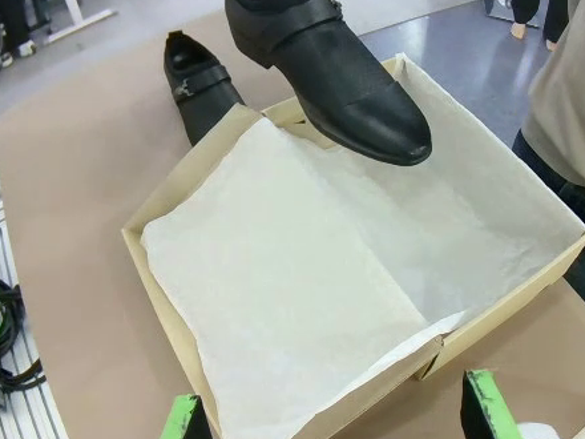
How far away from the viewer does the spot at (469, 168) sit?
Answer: 49.3 centimetres
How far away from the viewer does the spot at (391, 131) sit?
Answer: 37.3 centimetres
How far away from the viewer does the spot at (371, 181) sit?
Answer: 54.5 centimetres
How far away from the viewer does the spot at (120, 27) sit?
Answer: 231.6 centimetres
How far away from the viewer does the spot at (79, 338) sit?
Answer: 56.0 centimetres
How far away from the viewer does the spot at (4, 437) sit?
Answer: 58.1 centimetres
